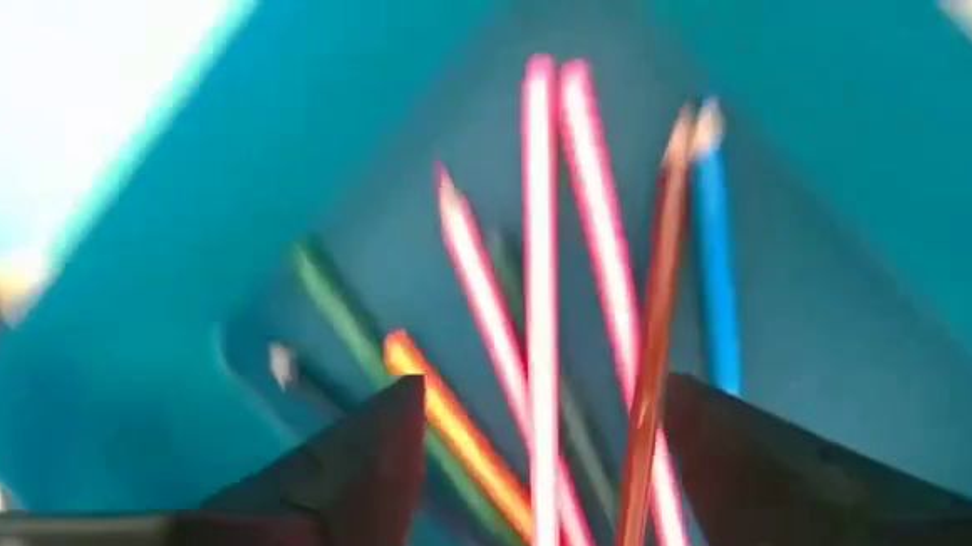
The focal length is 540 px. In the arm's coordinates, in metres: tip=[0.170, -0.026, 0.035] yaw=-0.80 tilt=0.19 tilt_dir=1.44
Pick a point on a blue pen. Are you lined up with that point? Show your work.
Blue pen: at (708, 200)
Where the gripper would land: (553, 343)
Gap right in the image ~ 0.039 m
Gap up in the image ~ 0.039 m
Image right, in the arm's axes = (cos(yaw), sin(yaw)) = (cos(-0.80), sin(-0.80)) = (0.697, -0.717)
Image up, in the arm's axes = (-sin(yaw), cos(yaw)) = (0.717, 0.697)
Move = gap right * image right + gap up * image up = 0.039 * (0.697, -0.717) + 0.039 * (0.717, 0.697) = (0.055, -0.001) m
Target = tip + move = (0.170, -0.026) + (0.055, -0.001) = (0.225, -0.027) m
Length of the move = sqrt(0.055**2 + (-0.001)**2) = 0.055 m
Lined up (within 0.02 m)? 0.055 >= 0.02, so no
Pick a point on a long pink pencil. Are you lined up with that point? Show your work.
Long pink pencil: at (582, 124)
Where the gripper would land: (553, 343)
Gap right in the image ~ 0.006 m
Gap up in the image ~ 0.059 m
Image right, in the arm's axes = (cos(yaw), sin(yaw)) = (cos(-0.80), sin(-0.80)) = (0.697, -0.717)
Image up, in the arm's axes = (-sin(yaw), cos(yaw)) = (0.717, 0.697)
Move = gap right * image right + gap up * image up = 0.006 * (0.697, -0.717) + 0.059 * (0.717, 0.697) = (0.046, 0.037) m
Target = tip + move = (0.170, -0.026) + (0.046, 0.037) = (0.216, 0.011) m
Length of the move = sqrt(0.046**2 + 0.037**2) = 0.059 m
Lined up (within 0.02 m)? 0.059 >= 0.02, so no
